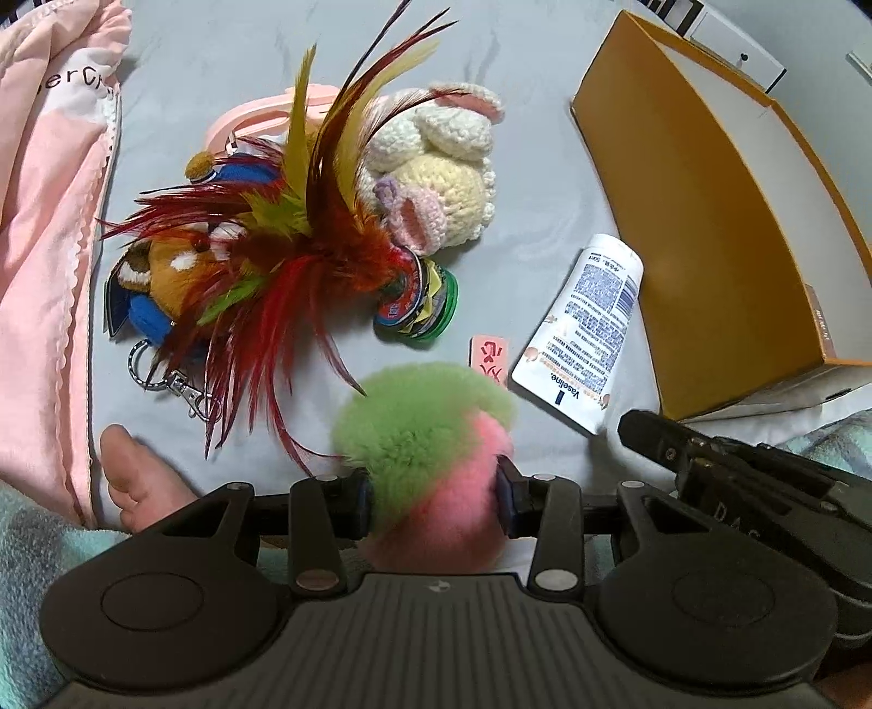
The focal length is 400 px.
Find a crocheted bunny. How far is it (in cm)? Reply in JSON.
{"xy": [436, 180], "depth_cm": 16.0}
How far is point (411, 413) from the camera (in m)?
0.136
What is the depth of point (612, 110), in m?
0.228
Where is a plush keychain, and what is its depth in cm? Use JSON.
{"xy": [158, 278], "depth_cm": 12.5}
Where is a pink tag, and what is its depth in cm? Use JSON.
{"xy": [491, 355], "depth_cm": 19.3}
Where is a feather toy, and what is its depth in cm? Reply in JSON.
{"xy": [284, 235], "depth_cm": 12.2}
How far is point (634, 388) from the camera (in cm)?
20.2
